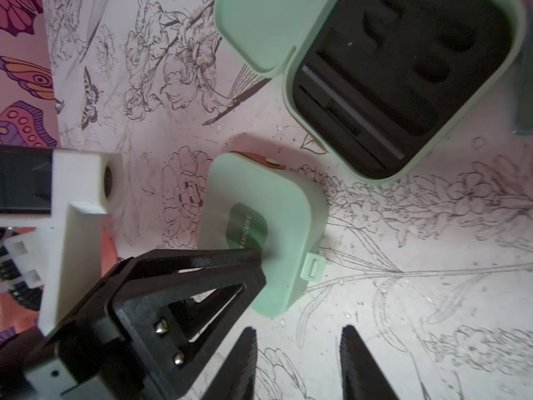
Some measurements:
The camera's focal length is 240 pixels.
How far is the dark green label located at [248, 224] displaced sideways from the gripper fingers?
4.2cm left

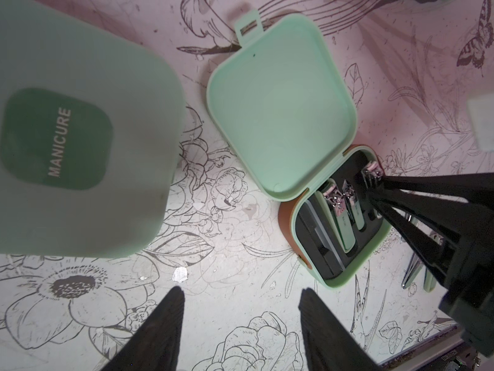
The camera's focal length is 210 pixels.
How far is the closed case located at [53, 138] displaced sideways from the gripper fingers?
8.8cm left

